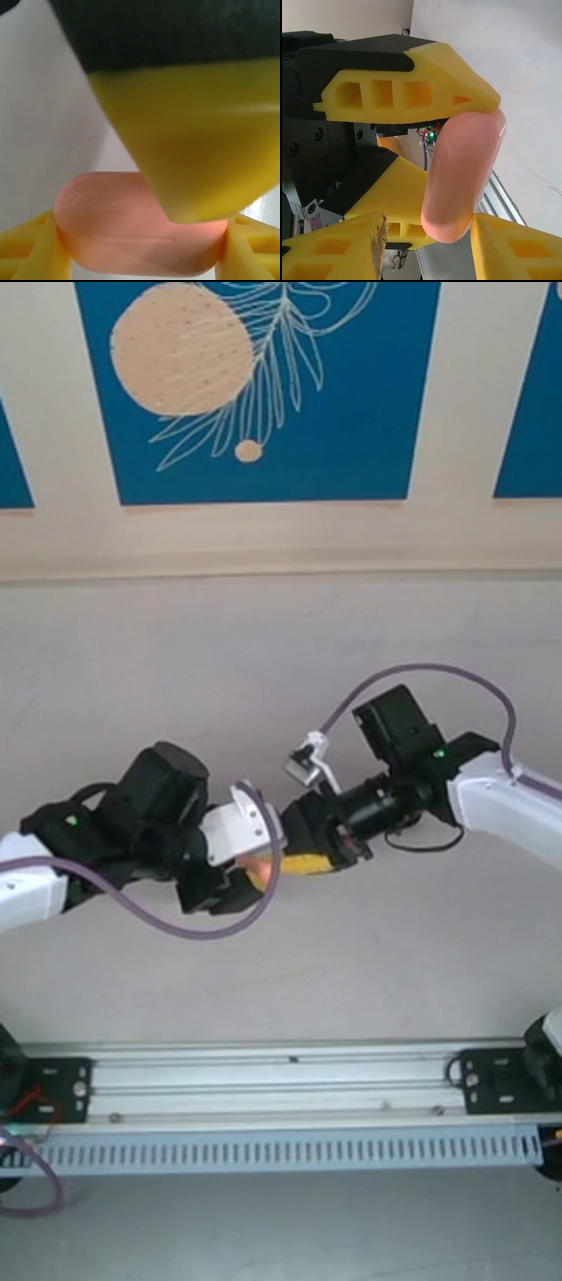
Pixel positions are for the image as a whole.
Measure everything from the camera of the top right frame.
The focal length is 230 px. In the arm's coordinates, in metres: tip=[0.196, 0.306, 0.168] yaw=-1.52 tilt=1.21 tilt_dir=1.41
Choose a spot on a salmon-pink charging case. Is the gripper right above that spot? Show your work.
Salmon-pink charging case: at (462, 170)
Where the gripper would land: (428, 221)
Offset right in the picture ~ 0.013 m
Offset up in the picture ~ 0.027 m
Picture right, in the arm's axes = (cos(yaw), sin(yaw)) = (cos(-1.52), sin(-1.52)) = (0.051, -0.999)
Picture up, in the arm's axes = (-sin(yaw), cos(yaw)) = (0.999, 0.051)
Move = offset right * picture right + offset up * picture up = 0.013 * (0.051, -0.999) + 0.027 * (0.999, 0.051) = (0.028, -0.012) m
New position = tip + move = (0.196, 0.306) + (0.028, -0.012) = (0.224, 0.294) m
Length of the move = sqrt(0.028**2 + (-0.012)**2) = 0.030 m
Lined up (within 0.02 m)? 0.030 >= 0.02, so no
